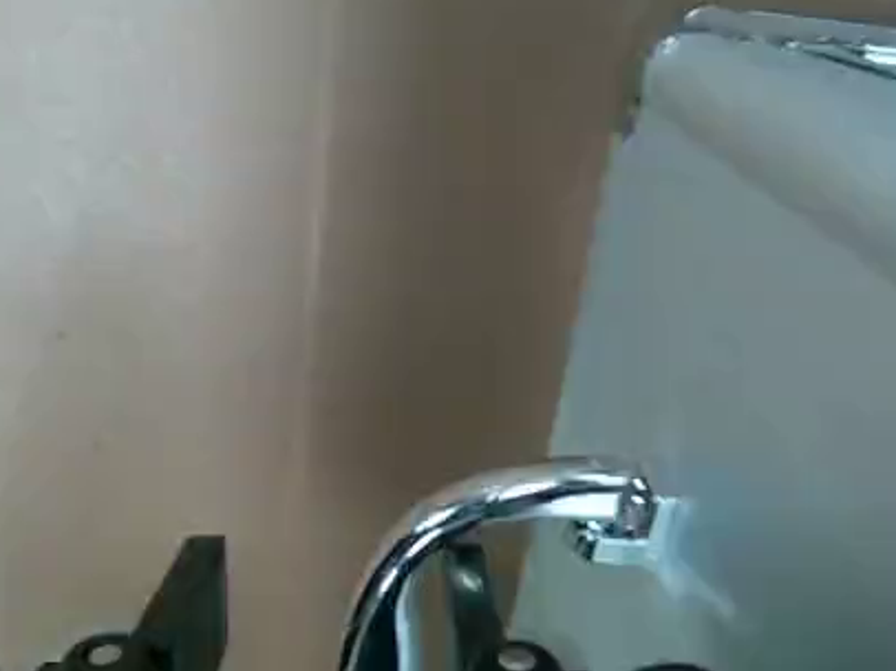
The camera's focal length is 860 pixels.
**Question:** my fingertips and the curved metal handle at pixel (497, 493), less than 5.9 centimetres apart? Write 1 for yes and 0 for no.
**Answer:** 1

